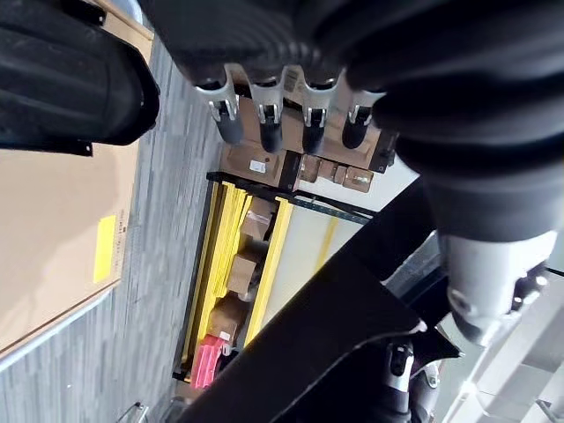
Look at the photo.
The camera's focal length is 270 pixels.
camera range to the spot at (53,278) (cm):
36.3
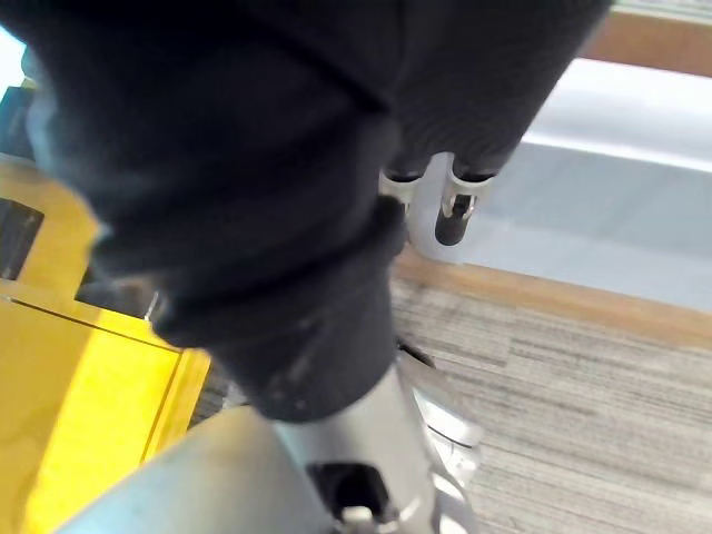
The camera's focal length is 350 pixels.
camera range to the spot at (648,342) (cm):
59.1
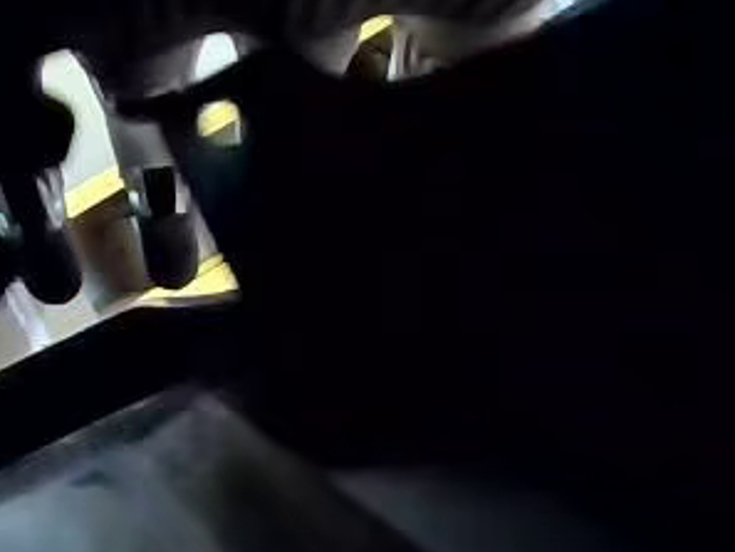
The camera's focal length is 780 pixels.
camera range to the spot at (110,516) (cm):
15.5
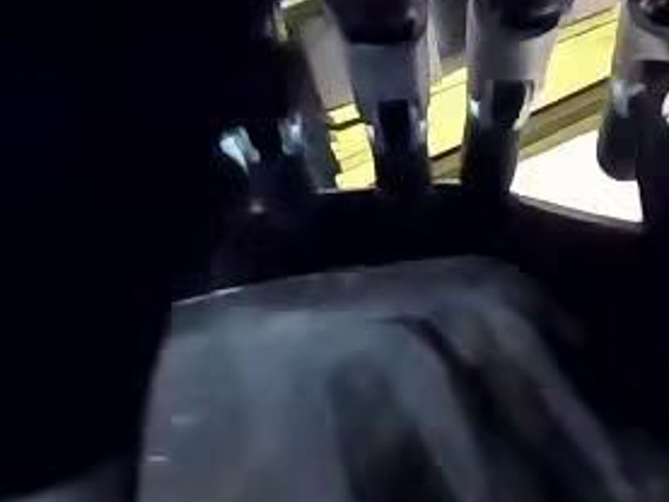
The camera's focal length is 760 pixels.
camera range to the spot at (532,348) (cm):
17.7
